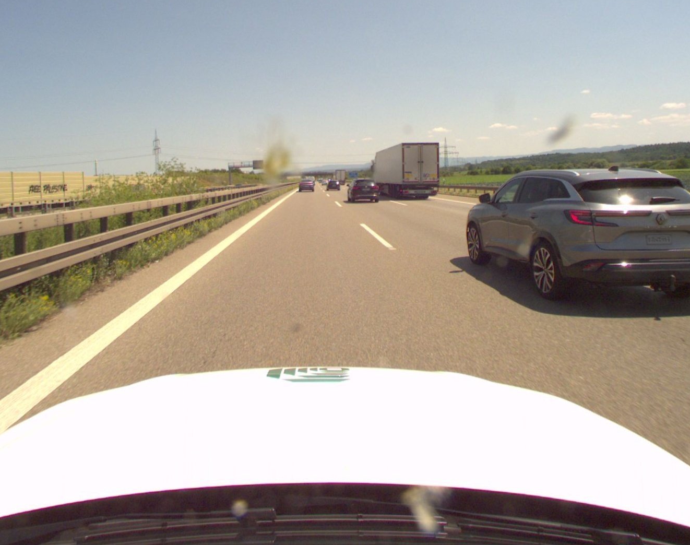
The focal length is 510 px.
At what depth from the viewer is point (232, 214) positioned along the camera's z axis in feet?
61.9

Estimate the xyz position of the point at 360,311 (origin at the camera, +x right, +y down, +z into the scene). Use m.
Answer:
(0.16, 0.42, 6.08)

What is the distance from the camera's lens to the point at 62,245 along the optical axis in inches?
275

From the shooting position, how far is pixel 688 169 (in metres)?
5.07

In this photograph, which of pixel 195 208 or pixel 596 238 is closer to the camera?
pixel 596 238

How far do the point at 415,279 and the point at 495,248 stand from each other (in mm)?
1366

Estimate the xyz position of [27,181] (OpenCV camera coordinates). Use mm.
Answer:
(-31601, -8654, 47087)

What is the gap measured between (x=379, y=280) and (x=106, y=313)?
3905 mm

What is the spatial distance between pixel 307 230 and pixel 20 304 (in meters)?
10.3

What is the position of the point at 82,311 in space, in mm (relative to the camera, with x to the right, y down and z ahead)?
(-3220, 470, 6118)

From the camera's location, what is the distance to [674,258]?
471cm

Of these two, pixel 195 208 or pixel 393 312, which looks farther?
pixel 195 208

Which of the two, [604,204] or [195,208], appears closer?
[604,204]

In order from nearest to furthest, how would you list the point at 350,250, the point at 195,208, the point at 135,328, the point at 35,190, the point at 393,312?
the point at 135,328 < the point at 393,312 < the point at 350,250 < the point at 195,208 < the point at 35,190

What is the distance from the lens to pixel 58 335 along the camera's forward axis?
16.7 ft

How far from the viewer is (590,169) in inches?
238

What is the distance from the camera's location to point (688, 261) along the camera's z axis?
4649 millimetres

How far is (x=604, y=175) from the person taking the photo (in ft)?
18.4

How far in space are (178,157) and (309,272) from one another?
9.05 m

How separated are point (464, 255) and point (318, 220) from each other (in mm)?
9693

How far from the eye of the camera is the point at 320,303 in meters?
6.42

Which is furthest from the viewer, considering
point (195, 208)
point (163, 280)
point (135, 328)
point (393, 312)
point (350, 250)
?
point (195, 208)

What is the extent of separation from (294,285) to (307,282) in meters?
0.35
